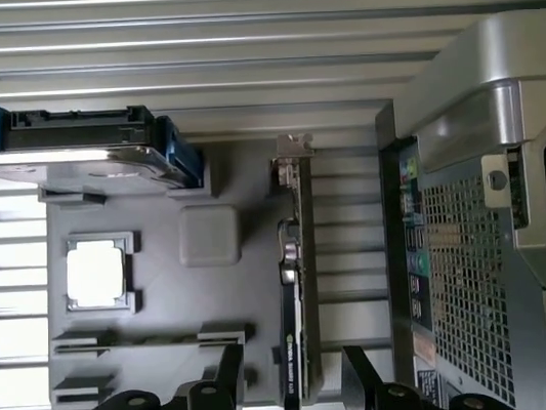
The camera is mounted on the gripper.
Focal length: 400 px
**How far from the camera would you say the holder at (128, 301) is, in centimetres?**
31.0

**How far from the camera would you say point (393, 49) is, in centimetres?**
34.9

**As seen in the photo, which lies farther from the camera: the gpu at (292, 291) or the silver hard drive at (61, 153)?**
gpu

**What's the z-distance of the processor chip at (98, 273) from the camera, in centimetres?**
30.7

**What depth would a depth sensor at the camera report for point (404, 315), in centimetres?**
31.7

